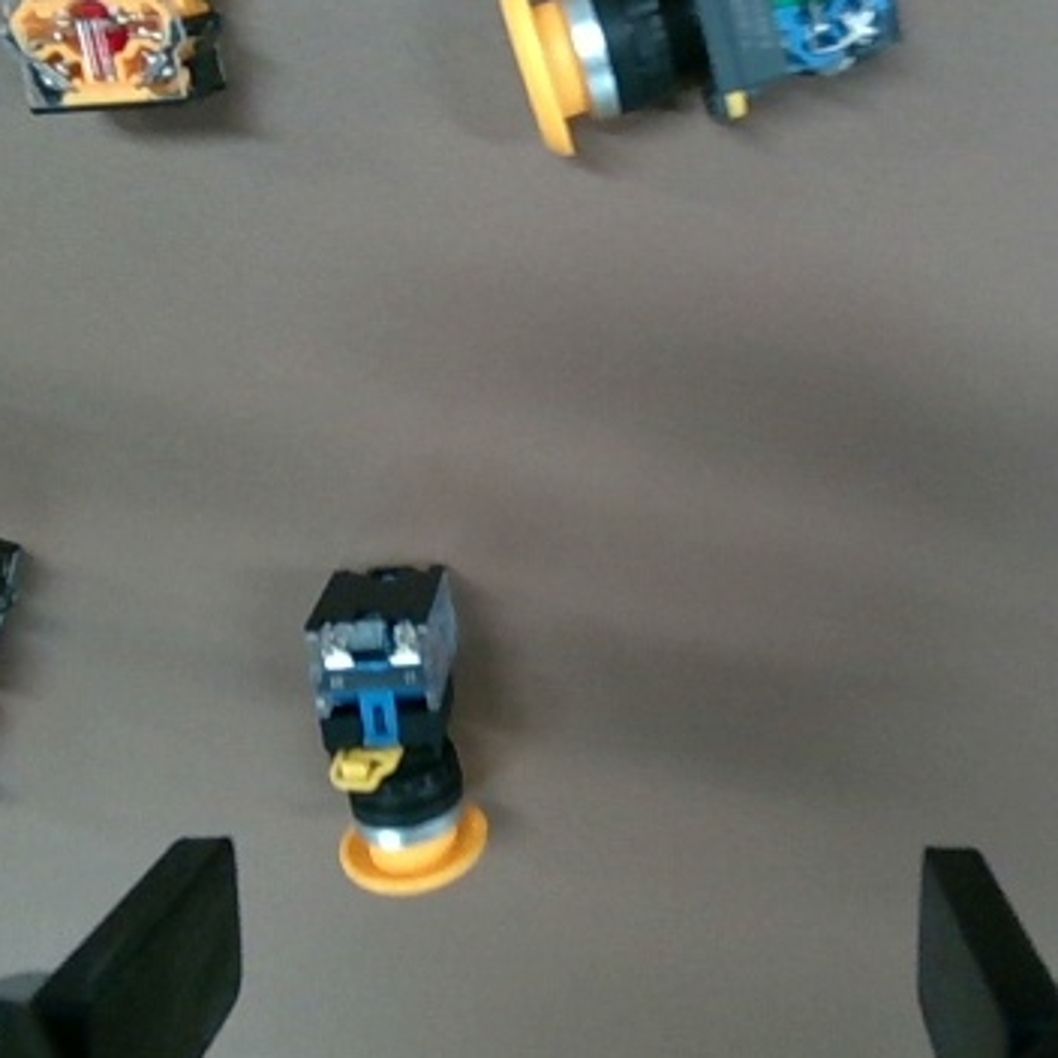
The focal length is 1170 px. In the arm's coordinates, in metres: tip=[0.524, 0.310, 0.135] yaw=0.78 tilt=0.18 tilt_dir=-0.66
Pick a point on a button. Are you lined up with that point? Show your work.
Button: at (392, 740)
Spot straight below the gripper: (604, 515)
Error right in the picture ≈ -0.052 m
Error up in the picture ≈ -0.044 m
Picture right, in the arm's axes = (cos(yaw), sin(yaw)) = (cos(0.78), sin(0.78)) = (0.711, 0.703)
Picture up, in the arm's axes = (-sin(yaw), cos(yaw)) = (-0.703, 0.711)
Move = error right · picture right + error up · picture up = -0.052 · (0.711, 0.703) + (-0.044) · (-0.703, 0.711) = (-0.006, -0.068) m
New position = tip + move = (0.524, 0.310) + (-0.006, -0.068) = (0.518, 0.242) m
Distance to move = √((-0.006)² + (-0.068)²) = 0.068 m
Lined up (within 0.02 m)? 0.068 ≥ 0.02, so no
